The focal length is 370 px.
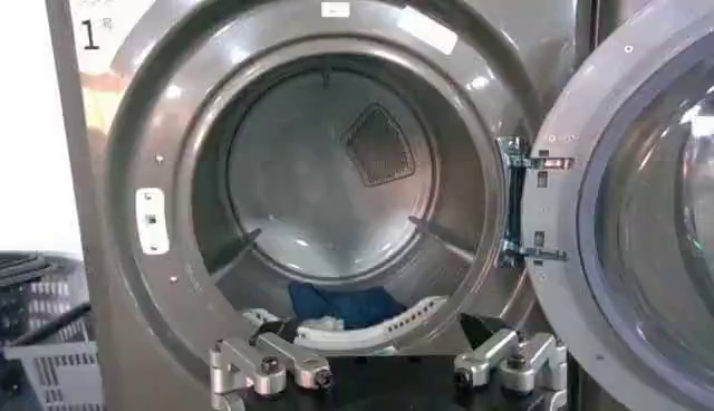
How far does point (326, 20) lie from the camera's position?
185 millimetres

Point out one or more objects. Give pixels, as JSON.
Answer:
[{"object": "clothes", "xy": [340, 307]}]

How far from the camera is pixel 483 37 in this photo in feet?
0.607

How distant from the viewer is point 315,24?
0.186 meters

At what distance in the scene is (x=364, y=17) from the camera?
0.185 m

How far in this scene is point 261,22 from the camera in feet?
0.609
